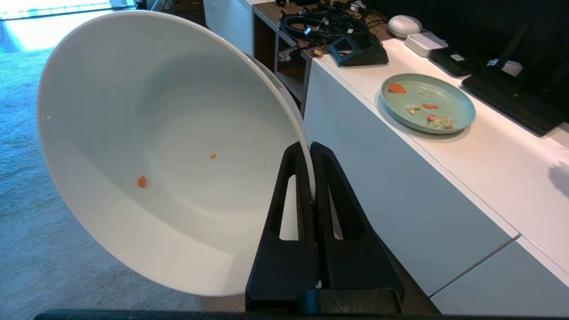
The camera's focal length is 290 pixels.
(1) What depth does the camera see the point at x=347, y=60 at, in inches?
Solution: about 28.1 inches
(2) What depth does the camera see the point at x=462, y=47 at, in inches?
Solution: about 31.2 inches
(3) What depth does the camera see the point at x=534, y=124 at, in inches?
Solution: about 23.7 inches
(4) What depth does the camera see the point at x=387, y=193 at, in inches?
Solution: about 26.3 inches
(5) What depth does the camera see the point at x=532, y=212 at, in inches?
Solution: about 18.6 inches
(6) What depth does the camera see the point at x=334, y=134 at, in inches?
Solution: about 30.6 inches
